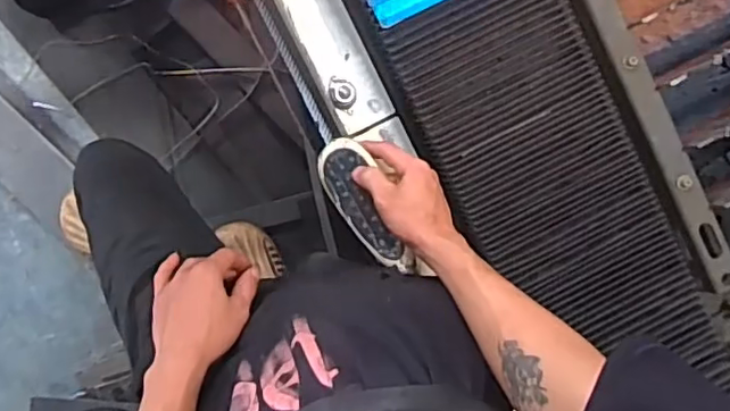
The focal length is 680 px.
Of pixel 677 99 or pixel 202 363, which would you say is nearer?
pixel 202 363

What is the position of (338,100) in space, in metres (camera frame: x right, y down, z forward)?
(-0.029, -0.113, 0.731)

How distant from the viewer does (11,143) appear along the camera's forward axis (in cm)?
135.1

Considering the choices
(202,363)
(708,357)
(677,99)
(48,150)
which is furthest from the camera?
(48,150)

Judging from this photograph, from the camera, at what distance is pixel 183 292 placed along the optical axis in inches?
25.16

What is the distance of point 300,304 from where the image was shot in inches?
24.17

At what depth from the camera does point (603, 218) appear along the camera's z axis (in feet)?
2.599

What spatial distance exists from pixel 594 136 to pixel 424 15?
0.243m

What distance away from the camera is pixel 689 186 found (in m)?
0.817

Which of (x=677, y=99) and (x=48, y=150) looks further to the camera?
(x=48, y=150)

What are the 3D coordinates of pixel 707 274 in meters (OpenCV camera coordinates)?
(0.421, 0.085, 0.836)

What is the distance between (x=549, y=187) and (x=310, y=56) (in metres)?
0.313

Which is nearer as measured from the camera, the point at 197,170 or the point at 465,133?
the point at 465,133

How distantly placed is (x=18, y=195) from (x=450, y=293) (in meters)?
1.119

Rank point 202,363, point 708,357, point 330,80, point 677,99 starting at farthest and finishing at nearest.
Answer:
1. point 677,99
2. point 708,357
3. point 330,80
4. point 202,363

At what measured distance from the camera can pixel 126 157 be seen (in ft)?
2.729

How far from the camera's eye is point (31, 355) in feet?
4.887

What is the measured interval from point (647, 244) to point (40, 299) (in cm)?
125.5

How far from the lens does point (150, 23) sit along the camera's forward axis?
4.745 feet

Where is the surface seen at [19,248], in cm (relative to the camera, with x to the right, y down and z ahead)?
(-74.3, 9.2, 146.6)

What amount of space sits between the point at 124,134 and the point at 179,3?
304 mm

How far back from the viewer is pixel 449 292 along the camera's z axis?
2.078 feet

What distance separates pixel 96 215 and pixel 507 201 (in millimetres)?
488
